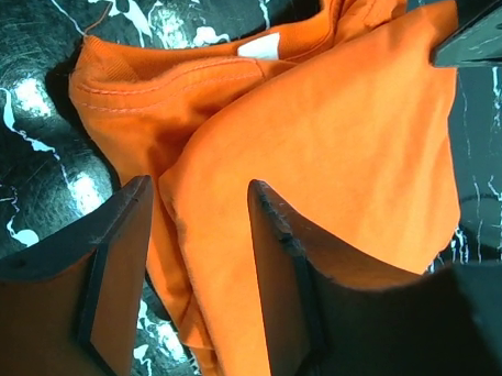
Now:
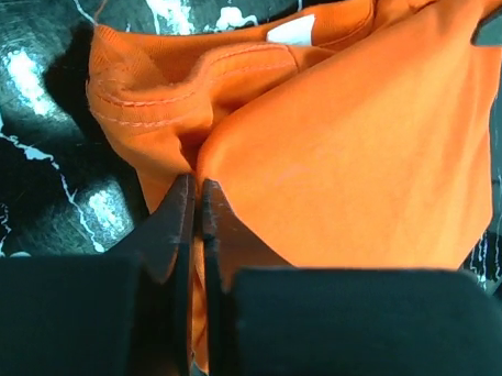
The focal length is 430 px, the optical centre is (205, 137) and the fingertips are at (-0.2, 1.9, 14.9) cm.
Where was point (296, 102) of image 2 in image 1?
[262, 105]
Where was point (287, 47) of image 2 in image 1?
[254, 60]
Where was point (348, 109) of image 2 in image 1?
[307, 111]
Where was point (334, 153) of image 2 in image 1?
[298, 150]
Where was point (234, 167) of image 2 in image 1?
[209, 160]
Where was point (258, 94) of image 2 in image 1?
[230, 100]
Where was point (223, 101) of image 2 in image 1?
[200, 107]
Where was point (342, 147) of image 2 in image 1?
[305, 146]
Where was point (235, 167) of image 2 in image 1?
[210, 161]
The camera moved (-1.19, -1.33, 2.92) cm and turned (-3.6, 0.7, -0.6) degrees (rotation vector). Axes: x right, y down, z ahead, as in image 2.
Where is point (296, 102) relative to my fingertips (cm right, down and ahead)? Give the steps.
Match in image 1: (262, 105)
Lens distortion: small
Without the rotation = (262, 105) rotated by (3.6, -0.7, 0.6) degrees = (257, 78)
Disparity in x = 257 − 296 = -39 px
Pixels from centre = 257 − 205 = 52 px
Depth = (focal length × move right − pixels from centre × move ahead) / disparity = (430 × (-1.19) − 52 × 2.92) / (-39) = (-511.7 − 151.84) / (-39) = -663.54 / (-39) = 17.0 cm
Right of the camera = (x − centre x) × depth / focal length = (296 − 205) × 17.0 / 430 = 3.6 cm
Down from the camera = (y − centre y) × depth / focal length = (102 − 137) × 17.0 / 430 = -1.4 cm
From the fingertips = (right, down, depth) − fingertips = (3.6, -1.4, 17.0) − (-0.2, 1.9, 14.9) = (3.8, -3.3, 2.1) cm
Would the fingertips close on that exact spot? no
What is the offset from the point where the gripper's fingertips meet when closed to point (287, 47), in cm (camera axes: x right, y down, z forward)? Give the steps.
Match in image 1: (254, 60)
Lens distortion: small
Without the rotation = (254, 60) rotated by (3.6, -0.7, 0.6) degrees = (250, 32)
Disparity in x = 250 − 287 = -37 px
Pixels from centre = 250 − 205 = 45 px
Depth = (focal length × move right − pixels from centre × move ahead) / disparity = (430 × (-1.19) − 45 × 2.92) / (-37) = (-511.7 − 131.4) / (-37) = -643.1 / (-37) = 17.4 cm
Right of the camera = (x − centre x) × depth / focal length = (287 − 205) × 17.4 / 430 = 3.3 cm
Down from the camera = (y − centre y) × depth / focal length = (47 − 137) × 17.4 / 430 = -3.6 cm
From the fingertips = (right, down, depth) − fingertips = (3.3, -3.6, 17.4) − (-0.2, 1.9, 14.9) = (3.5, -5.5, 2.5) cm
Would the fingertips close on that exact spot? no
